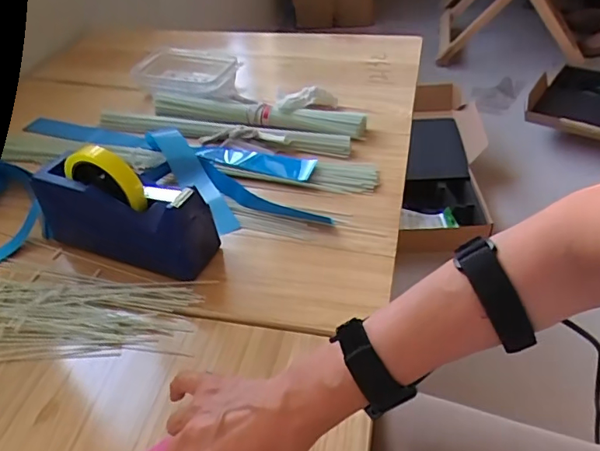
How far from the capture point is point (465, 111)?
1.497 meters

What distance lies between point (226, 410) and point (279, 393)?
0.043 meters

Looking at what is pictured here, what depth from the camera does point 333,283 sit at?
1.793ft

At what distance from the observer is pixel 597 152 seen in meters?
1.445

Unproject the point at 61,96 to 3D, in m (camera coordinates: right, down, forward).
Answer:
(-0.436, -0.236, 0.917)

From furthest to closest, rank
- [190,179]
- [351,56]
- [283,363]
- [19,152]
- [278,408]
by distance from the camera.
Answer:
[351,56], [19,152], [190,179], [283,363], [278,408]

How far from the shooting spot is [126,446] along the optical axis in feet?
1.394

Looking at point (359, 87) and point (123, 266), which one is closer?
point (123, 266)

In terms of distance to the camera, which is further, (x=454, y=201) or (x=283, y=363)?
(x=454, y=201)

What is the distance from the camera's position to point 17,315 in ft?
1.723

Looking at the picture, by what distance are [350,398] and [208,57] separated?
75.0cm

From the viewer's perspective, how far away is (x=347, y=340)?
34.7cm

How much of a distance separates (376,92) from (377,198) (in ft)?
0.929

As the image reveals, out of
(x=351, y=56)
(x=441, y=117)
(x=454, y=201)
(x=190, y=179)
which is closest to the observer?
(x=190, y=179)

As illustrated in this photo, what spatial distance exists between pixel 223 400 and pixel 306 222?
282mm

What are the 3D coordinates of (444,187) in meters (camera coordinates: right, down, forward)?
(0.399, -0.106, 1.377)

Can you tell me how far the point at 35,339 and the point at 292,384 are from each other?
30.7 centimetres

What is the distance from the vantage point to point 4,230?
25.31 inches

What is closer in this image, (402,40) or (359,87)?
(359,87)

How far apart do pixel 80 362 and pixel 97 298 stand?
0.252 feet

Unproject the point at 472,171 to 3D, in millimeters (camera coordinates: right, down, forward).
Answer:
(476, -149, 1380)

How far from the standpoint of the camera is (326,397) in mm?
338

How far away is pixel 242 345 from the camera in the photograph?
50.9cm
